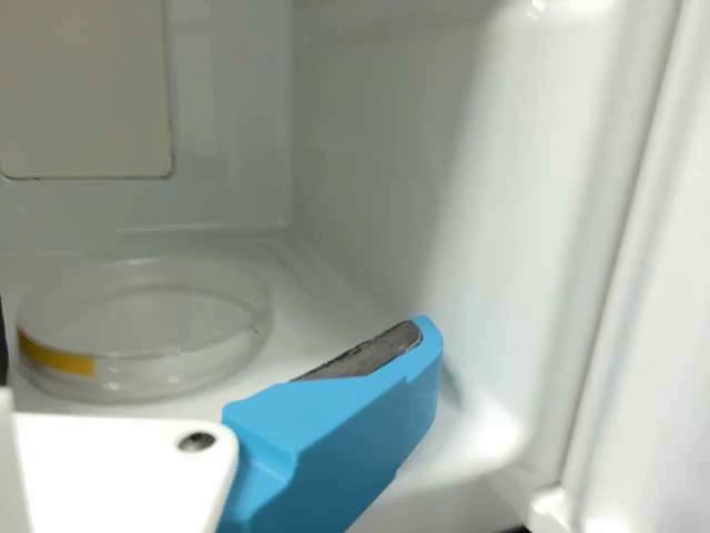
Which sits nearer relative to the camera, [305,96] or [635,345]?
[635,345]

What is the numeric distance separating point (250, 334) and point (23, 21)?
244 millimetres

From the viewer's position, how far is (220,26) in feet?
1.057

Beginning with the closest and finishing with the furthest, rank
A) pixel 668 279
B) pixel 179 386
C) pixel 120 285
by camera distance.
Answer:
pixel 668 279, pixel 179 386, pixel 120 285

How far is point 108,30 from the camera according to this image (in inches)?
11.98

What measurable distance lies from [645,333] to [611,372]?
16 mm

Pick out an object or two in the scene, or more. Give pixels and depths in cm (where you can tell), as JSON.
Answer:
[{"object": "white cabinet", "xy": [366, 133], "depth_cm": 25.4}, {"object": "clear dish", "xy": [156, 312]}]

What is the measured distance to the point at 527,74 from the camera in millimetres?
148

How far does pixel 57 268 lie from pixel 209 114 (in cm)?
13.6

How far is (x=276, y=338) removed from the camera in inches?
8.76

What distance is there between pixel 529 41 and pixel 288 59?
230 mm

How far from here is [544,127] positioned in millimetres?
144

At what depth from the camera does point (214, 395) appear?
180 millimetres

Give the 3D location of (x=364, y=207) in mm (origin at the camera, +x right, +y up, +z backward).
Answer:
(5, 31, -263)

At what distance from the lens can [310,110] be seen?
324 mm

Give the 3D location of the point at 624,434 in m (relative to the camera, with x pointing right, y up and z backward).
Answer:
(0.076, -0.048, -0.142)

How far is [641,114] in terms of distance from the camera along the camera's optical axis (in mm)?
127

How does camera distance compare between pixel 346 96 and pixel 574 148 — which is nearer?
pixel 574 148
